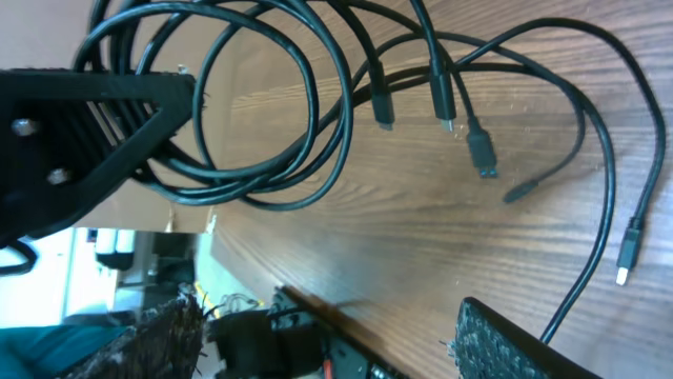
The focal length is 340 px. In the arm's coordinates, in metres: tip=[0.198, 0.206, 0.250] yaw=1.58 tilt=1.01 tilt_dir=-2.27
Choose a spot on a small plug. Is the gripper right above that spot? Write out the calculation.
Small plug: pixel (632, 240)
Going straight down, the gripper lands at: (598, 270)
Error right in the picture ≈ 0.023 m
Error up in the picture ≈ 0.023 m
Picture right, in the arm's axes = (cos(yaw), sin(yaw)) = (cos(1.58), sin(1.58)) = (-0.009, 1.000)
Picture up, in the arm's axes = (-sin(yaw), cos(yaw)) = (-1.000, -0.009)
Move = error right × picture right + error up × picture up = 0.023 × (-0.009, 1.000) + 0.023 × (-1.000, -0.009) = (-0.023, 0.023) m
New position = tip + move = (0.198, 0.206) + (-0.023, 0.023) = (0.175, 0.229) m
Distance to move = √((-0.023)² + 0.023²) = 0.033 m
Lined up (within 0.02 m)? 0.033 ≥ 0.02, so no
